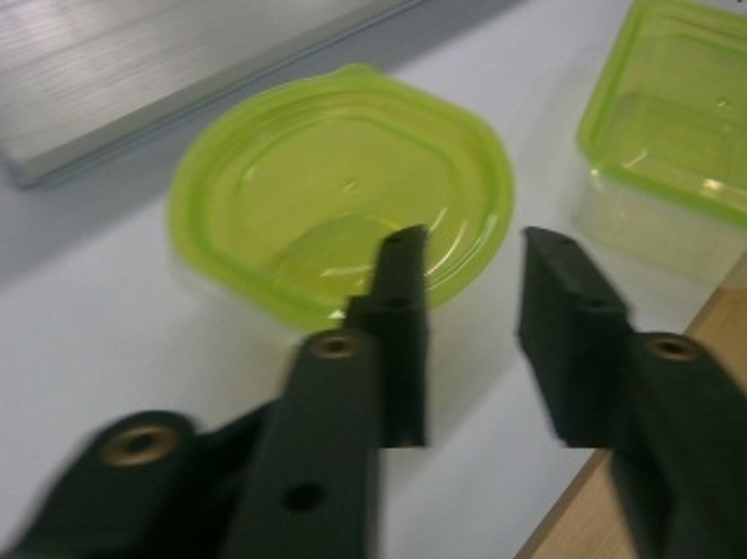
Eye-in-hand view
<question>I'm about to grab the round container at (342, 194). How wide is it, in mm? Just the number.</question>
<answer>104</answer>
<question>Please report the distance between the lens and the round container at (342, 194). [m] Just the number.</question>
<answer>0.191</answer>
